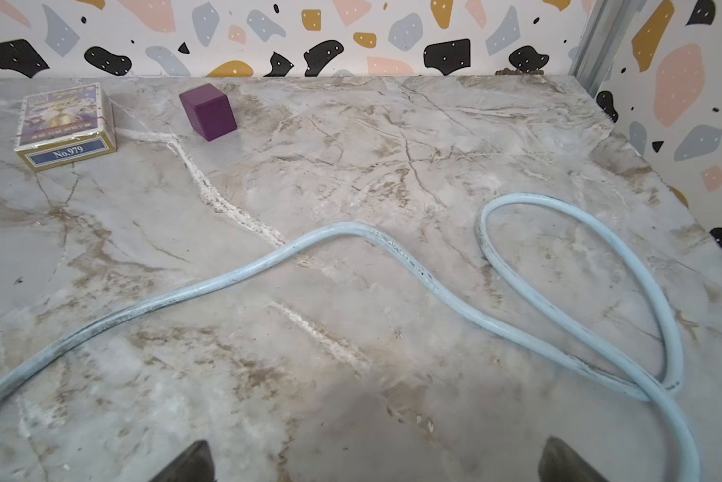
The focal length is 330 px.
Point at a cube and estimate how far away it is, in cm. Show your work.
Location: (205, 103)
Edges: (188, 119), (229, 103)
Size in the image = sqrt((229 - 188)^2 + (119 - 103)^2) = 44 px
Physical size ≈ 3.6 cm
Depth = focal length * physical size / size in the image = 330 * 3.6 / 44 = 27.0 cm
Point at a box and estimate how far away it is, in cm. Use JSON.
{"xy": [66, 122], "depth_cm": 26.8}
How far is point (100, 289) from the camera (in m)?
0.196
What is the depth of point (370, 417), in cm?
15.6
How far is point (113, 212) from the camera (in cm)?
23.4
